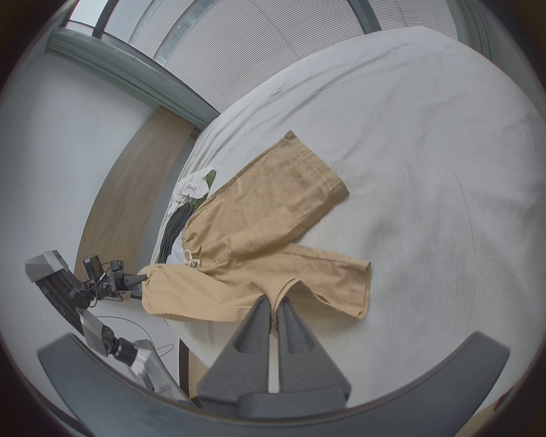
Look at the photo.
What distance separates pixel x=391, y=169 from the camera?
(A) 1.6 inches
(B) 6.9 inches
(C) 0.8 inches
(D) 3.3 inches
(B) 6.9 inches
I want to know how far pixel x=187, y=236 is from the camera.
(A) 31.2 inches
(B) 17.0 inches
(B) 17.0 inches
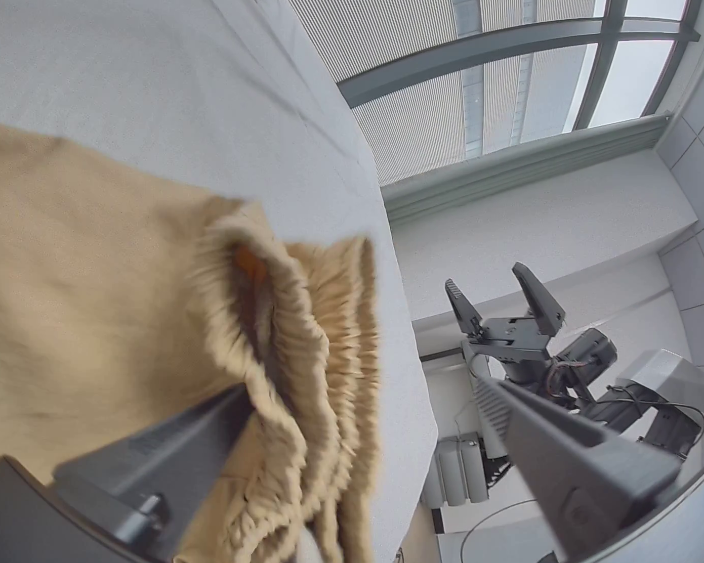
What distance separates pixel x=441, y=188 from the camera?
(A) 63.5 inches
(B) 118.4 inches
(A) 63.5 inches
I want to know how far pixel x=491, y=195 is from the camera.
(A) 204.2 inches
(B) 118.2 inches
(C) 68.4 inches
(C) 68.4 inches
